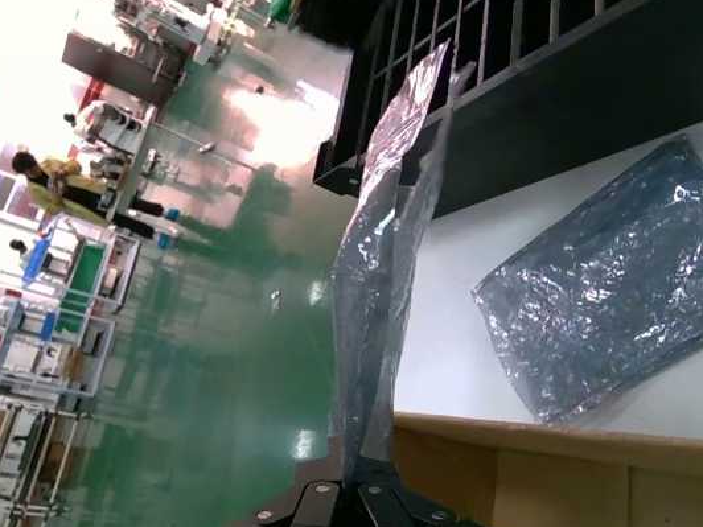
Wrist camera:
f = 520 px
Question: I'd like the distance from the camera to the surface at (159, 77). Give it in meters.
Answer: Maybe 6.594 meters.

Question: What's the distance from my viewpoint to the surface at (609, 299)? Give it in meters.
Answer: It's roughly 0.444 meters from the lens.

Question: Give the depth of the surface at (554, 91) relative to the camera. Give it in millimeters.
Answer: Around 425 millimeters.

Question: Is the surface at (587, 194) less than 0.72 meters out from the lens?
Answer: Yep.

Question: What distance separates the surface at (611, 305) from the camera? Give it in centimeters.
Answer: Close to 44.1 centimeters.

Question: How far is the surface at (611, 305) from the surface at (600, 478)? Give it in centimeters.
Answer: roughly 13.8 centimeters

